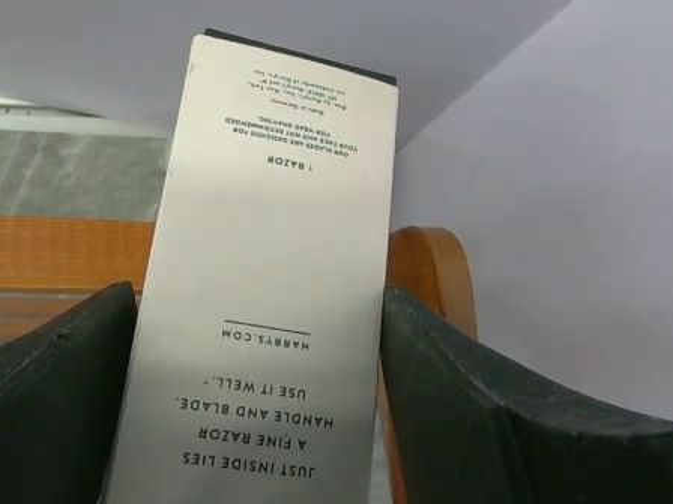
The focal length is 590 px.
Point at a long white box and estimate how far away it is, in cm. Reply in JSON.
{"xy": [238, 483], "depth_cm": 11.4}
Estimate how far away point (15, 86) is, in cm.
43.2
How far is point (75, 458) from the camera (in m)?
0.107
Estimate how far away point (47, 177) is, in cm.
45.1
